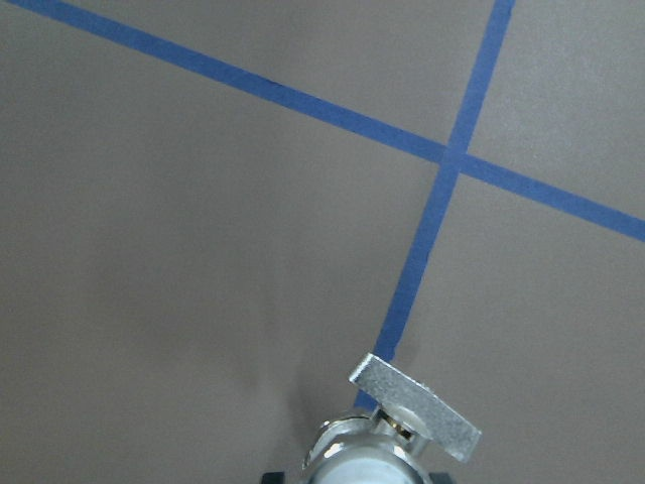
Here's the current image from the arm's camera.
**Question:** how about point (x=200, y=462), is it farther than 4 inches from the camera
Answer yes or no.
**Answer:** Yes

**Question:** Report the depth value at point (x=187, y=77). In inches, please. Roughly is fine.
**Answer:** 9 inches

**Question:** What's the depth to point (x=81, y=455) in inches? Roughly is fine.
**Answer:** 8 inches

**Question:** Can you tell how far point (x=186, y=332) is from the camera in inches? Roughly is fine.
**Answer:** 8 inches

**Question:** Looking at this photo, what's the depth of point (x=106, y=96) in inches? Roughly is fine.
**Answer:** 9 inches

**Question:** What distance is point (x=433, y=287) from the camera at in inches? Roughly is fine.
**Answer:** 9 inches

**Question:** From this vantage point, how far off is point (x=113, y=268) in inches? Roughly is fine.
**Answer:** 8 inches

